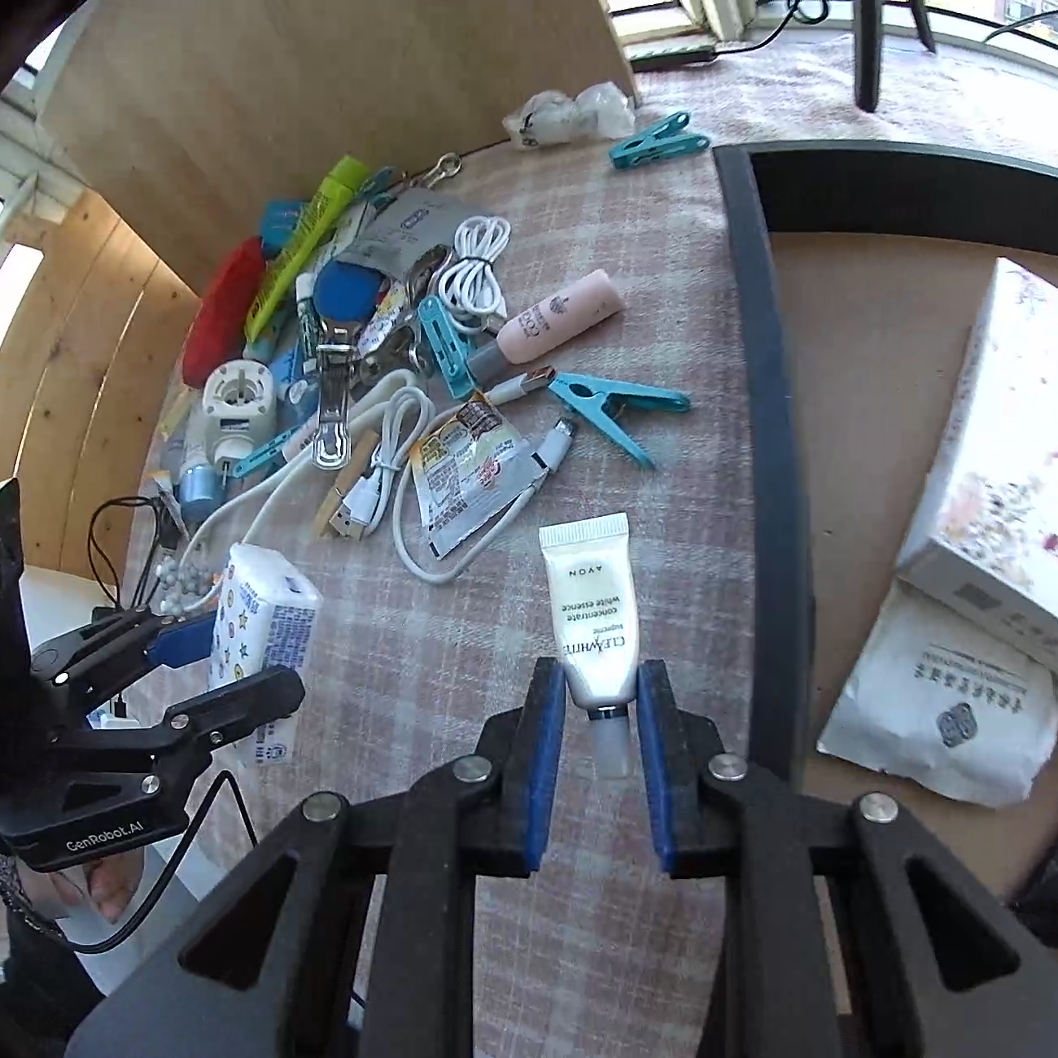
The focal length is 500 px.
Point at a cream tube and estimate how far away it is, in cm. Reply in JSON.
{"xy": [596, 617], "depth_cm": 11.8}
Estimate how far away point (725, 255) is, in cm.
20.5
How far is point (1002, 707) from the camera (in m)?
0.13
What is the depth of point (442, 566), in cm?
22.5
